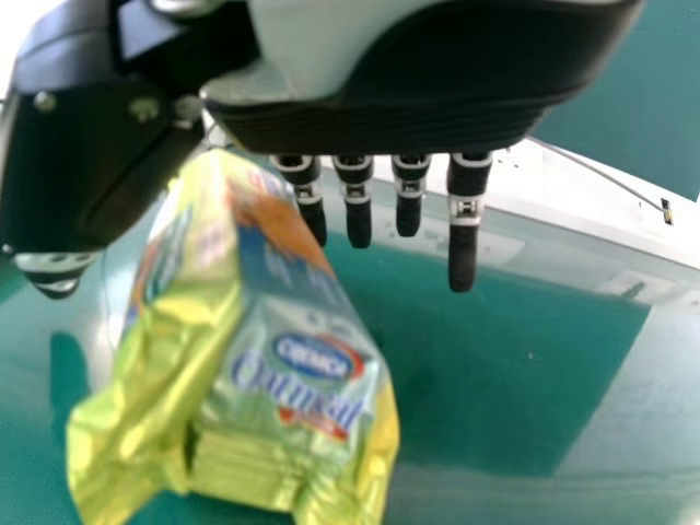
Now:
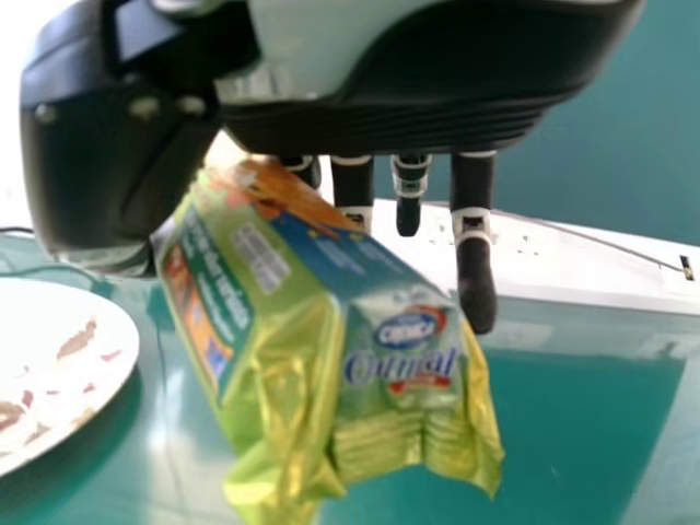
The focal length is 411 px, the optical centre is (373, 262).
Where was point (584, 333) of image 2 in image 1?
[560, 247]
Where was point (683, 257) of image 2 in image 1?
[664, 200]
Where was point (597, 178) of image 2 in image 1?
[590, 104]
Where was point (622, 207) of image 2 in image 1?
[611, 138]
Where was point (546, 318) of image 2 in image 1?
[521, 228]
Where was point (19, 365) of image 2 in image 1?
out of view
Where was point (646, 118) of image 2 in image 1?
[649, 55]
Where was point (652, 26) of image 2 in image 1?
out of view
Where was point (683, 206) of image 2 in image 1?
[672, 150]
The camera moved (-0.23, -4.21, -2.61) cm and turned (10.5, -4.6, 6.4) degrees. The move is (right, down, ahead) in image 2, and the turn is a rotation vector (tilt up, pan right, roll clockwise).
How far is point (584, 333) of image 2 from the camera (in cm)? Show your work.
Match in image 1: (560, 247)
Lens distortion: too large to triangulate
Depth by eye ≈ 39.8 cm
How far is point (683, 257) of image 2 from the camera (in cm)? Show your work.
Match in image 1: (664, 200)
Lens distortion: too large to triangulate
Depth by eye ≈ 54.2 cm
